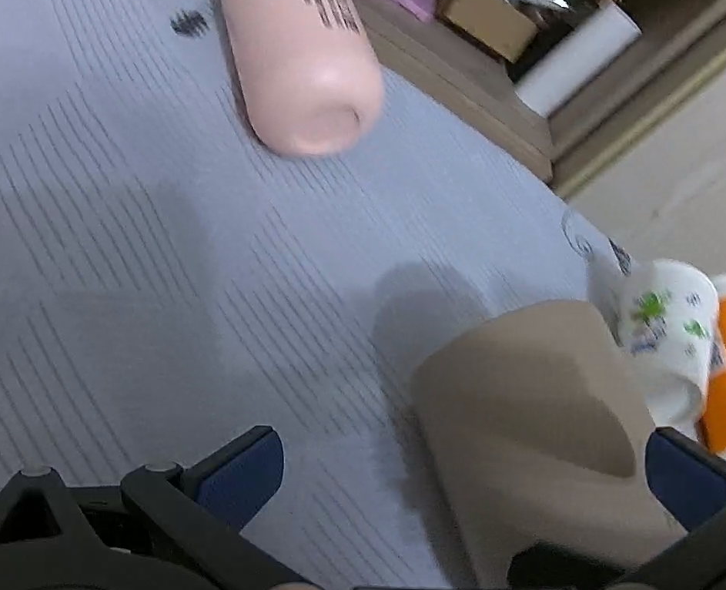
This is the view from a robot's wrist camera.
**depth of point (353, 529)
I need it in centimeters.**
From the viewpoint of this photo, point (353, 529) is 17.4 cm away.

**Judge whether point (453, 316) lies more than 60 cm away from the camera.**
nope

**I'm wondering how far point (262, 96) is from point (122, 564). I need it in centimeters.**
As the crow flies, point (122, 564) to point (262, 96) is 19.3 cm.

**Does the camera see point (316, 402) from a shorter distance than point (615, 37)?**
yep

